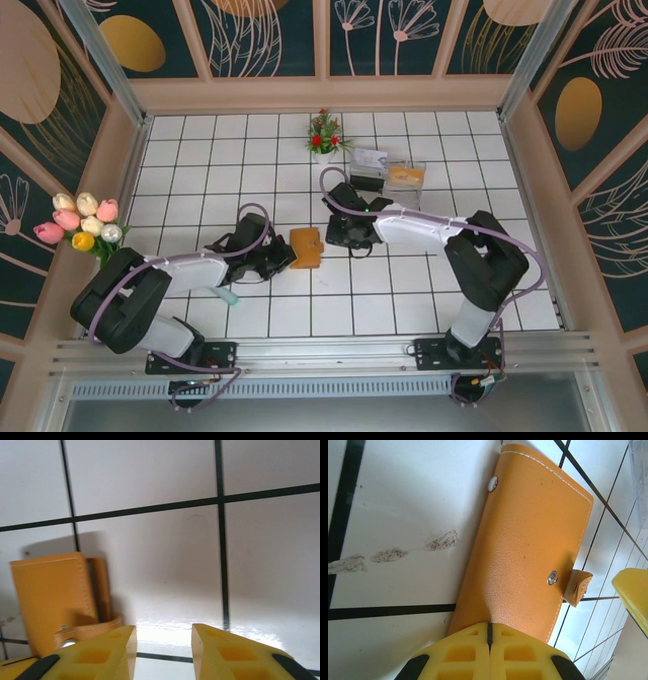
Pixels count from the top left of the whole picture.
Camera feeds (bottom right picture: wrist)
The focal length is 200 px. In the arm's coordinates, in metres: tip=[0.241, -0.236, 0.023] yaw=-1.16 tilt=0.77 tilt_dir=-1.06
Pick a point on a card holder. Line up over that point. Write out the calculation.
Card holder: at (528, 545)
Spot straight below the gripper: (469, 617)
Gap right in the picture ≈ 0.023 m
Gap up in the picture ≈ 0.038 m
Picture right, in the arm's axes = (cos(yaw), sin(yaw)) = (cos(-1.16), sin(-1.16)) = (0.399, -0.917)
Picture up, in the arm's axes = (-sin(yaw), cos(yaw)) = (0.917, 0.399)
Move = gap right × picture right + gap up × picture up = 0.023 × (0.399, -0.917) + 0.038 × (0.917, 0.399) = (0.044, -0.006) m
Target = tip + move = (0.241, -0.236) + (0.044, -0.006) = (0.285, -0.242) m
Length of the move = √(0.044² + (-0.006)²) = 0.044 m
Lined up already (within 0.02 m)? 0.044 ≥ 0.02, so no
